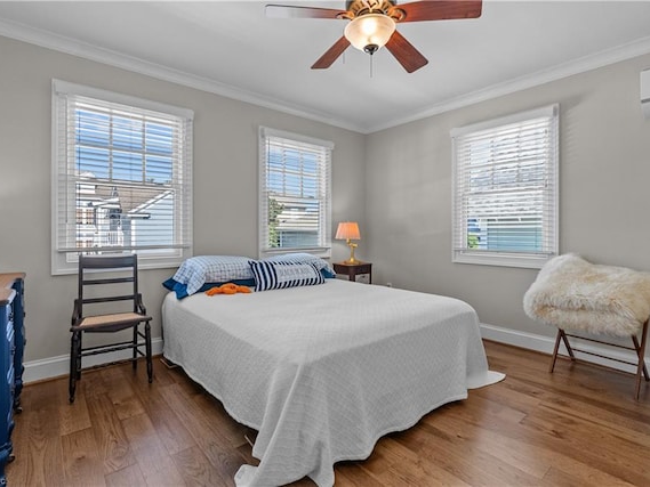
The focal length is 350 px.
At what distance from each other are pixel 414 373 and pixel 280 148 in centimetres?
301

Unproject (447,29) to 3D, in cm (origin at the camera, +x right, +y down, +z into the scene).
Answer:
(91, -160, 261)

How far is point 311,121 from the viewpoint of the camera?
4.45m

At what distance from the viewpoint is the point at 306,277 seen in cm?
339

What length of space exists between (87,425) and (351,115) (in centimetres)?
407

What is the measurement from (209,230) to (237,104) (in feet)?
4.53

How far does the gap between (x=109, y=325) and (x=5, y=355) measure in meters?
0.94

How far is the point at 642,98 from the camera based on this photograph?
2.69 m

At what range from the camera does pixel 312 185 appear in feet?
14.9

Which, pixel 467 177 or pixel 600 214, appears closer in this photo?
pixel 600 214

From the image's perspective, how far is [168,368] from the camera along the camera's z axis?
9.74ft

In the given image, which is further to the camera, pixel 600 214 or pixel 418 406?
pixel 600 214

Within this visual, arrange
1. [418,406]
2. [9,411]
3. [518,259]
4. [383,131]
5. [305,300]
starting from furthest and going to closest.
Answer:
[383,131] > [518,259] > [305,300] > [418,406] > [9,411]

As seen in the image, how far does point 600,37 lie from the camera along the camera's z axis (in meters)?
2.69

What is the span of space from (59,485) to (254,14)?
2884 mm

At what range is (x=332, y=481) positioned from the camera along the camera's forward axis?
157 cm

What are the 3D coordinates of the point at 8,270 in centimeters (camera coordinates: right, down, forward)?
(-233, 20, 266)

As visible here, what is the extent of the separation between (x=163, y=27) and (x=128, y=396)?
267cm

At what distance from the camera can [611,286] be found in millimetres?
2505

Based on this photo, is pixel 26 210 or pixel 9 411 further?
pixel 26 210

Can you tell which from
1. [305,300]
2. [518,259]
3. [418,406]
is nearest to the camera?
[418,406]

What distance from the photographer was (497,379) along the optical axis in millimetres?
2726

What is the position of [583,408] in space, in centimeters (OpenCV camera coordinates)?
(169, 108, 227)
